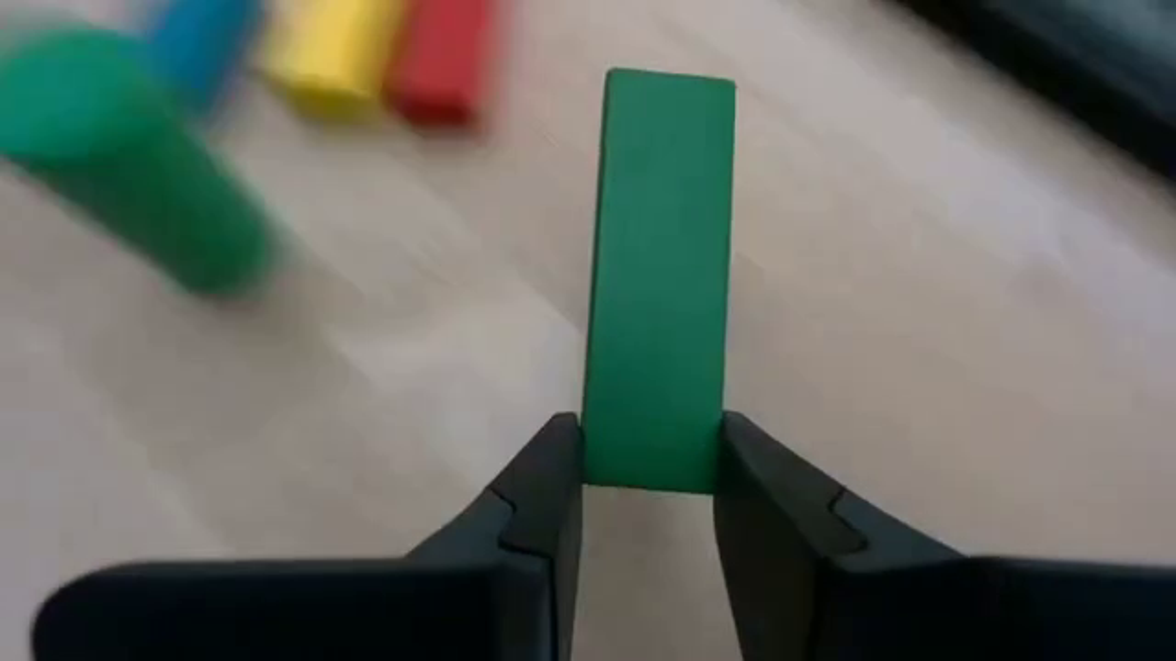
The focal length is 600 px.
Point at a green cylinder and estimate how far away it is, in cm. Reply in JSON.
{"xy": [96, 136], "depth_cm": 10.2}
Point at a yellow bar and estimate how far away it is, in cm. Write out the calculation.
Position in the image: (333, 43)
Edge pixels: (273, 31), (385, 65)
Apparent size = sqrt((385 - 273)**2 + (65 - 31)**2) = 117 px
Actual size ~ 3.2 cm
Distance = focal length * actual size / apparent size = 600 * 3.2 / 117 = 16.4 cm
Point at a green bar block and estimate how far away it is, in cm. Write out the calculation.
Position in the image: (667, 140)
Edge pixels: (646, 487), (675, 77)
Apparent size = sqrt((675 - 646)**2 + (487 - 77)**2) = 411 px
Actual size ~ 7.3 cm
Distance = focal length * actual size / apparent size = 600 * 7.3 / 411 = 10.7 cm
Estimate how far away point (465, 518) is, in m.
0.067
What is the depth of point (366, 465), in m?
0.139
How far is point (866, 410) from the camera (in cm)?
14.9
